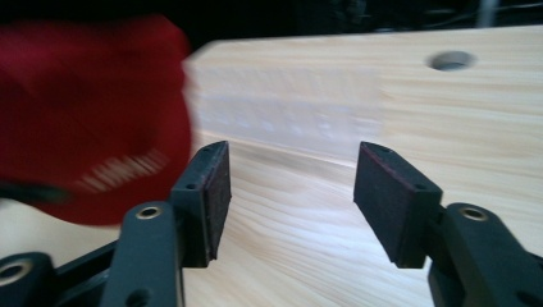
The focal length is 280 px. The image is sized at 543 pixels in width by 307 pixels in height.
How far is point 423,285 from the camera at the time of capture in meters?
0.19

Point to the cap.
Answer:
(89, 115)

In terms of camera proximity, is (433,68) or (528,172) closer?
(528,172)

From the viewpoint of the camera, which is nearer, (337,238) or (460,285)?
(460,285)

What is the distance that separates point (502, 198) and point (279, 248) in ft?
0.59

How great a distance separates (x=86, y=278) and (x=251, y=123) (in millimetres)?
281

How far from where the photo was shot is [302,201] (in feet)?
0.88

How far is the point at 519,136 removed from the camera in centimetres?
24.7

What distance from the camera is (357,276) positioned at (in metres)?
0.20

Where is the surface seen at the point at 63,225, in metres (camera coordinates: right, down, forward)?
(-0.268, 0.094, 0.356)

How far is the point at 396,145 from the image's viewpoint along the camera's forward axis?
0.28m

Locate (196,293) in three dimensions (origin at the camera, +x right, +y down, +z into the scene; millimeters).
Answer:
(-63, 118, 233)

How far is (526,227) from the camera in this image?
0.637 ft

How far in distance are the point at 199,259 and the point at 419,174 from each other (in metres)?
0.07

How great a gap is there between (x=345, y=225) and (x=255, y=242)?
8.1 centimetres

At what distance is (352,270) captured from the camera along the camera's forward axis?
20.9 centimetres

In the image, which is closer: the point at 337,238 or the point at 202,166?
the point at 202,166

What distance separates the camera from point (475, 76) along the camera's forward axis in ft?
1.05
